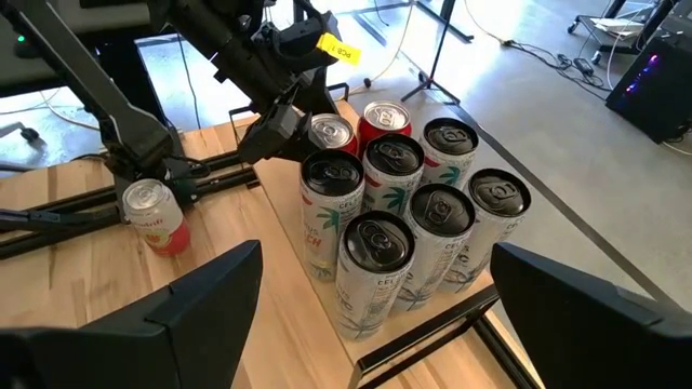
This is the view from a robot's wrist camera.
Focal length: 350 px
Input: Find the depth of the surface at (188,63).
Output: I'd estimate 2407 mm.
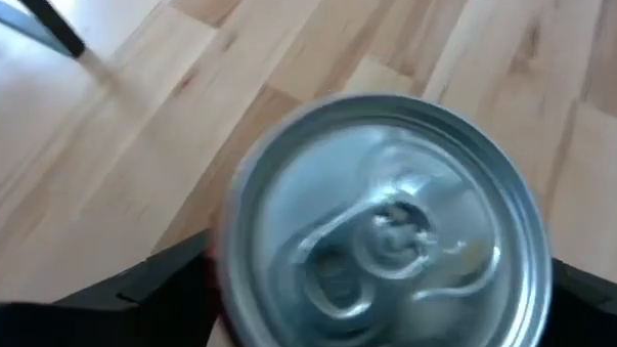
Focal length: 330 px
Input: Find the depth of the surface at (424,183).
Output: I'd estimate 74 mm.
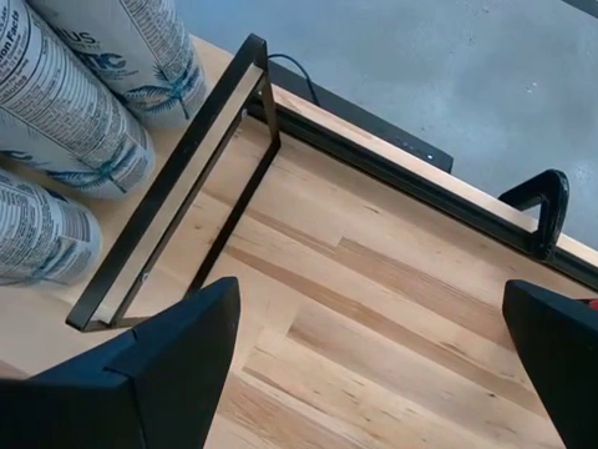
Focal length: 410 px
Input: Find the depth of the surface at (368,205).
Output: I'd estimate 419 mm.
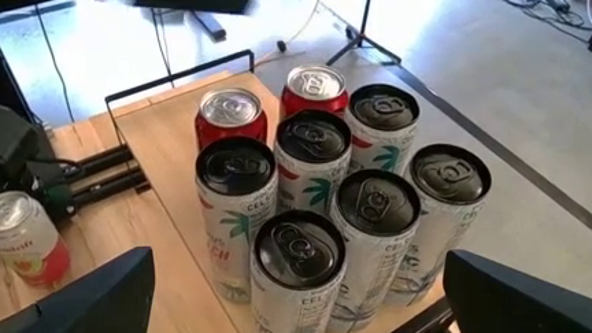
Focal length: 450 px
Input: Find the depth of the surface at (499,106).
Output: I'd estimate 2225 mm.
